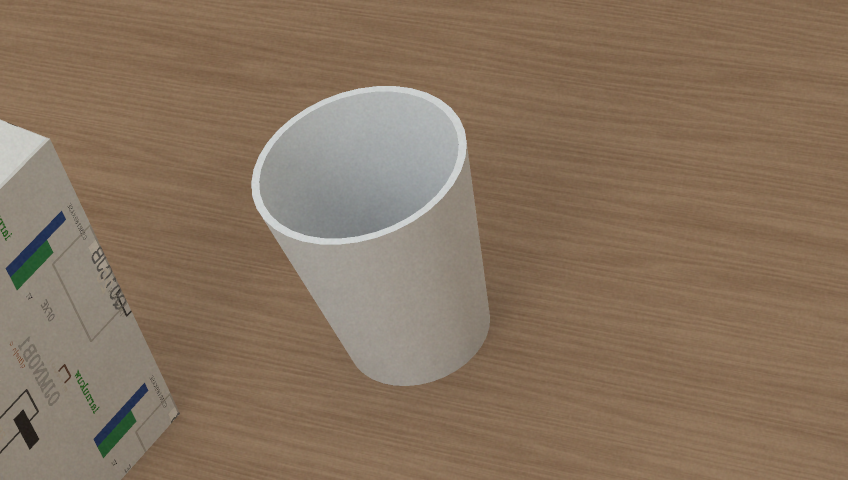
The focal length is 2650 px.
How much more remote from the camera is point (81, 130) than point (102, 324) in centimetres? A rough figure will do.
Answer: roughly 19cm
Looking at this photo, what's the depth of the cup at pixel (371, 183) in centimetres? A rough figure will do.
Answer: roughly 103cm
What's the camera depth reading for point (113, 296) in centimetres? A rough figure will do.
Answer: roughly 99cm
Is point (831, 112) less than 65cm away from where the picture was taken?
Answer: nope
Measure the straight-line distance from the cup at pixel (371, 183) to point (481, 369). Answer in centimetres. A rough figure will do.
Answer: roughly 8cm
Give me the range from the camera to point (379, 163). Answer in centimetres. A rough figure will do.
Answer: roughly 102cm
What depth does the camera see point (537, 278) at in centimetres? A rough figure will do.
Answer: roughly 105cm
